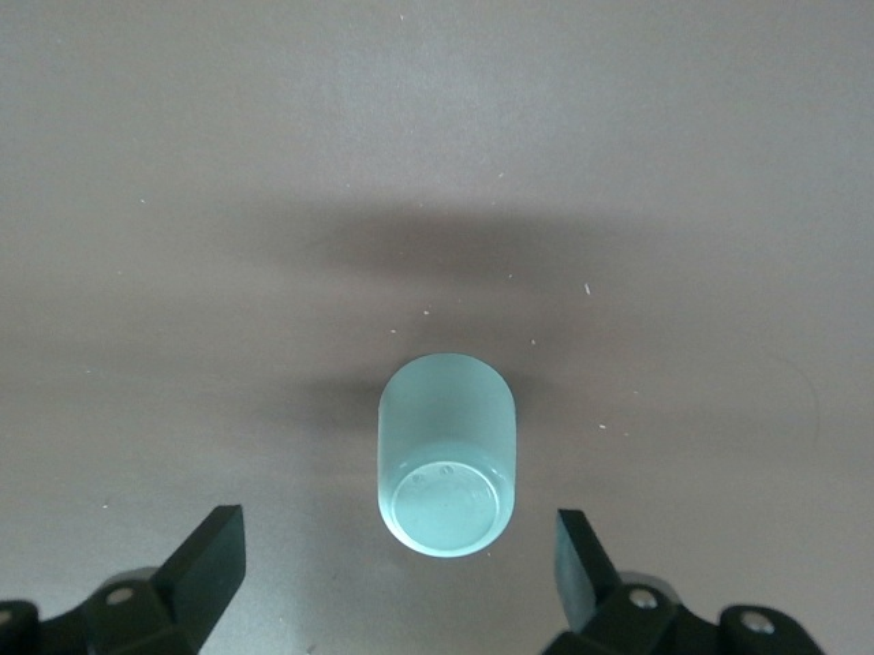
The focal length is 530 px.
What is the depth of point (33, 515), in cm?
32.0
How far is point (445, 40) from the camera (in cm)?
23.9
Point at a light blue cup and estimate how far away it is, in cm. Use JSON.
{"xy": [447, 408], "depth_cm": 23.7}
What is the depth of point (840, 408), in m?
0.290
